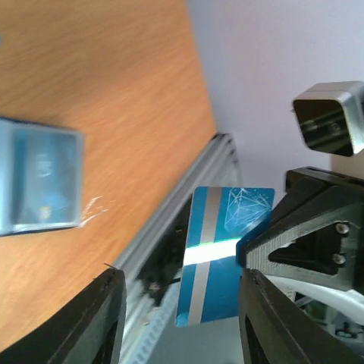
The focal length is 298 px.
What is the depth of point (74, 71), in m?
0.317
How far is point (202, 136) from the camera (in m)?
0.580
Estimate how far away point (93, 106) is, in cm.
34.1
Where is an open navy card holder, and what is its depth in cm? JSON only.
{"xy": [8, 182], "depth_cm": 24.8}
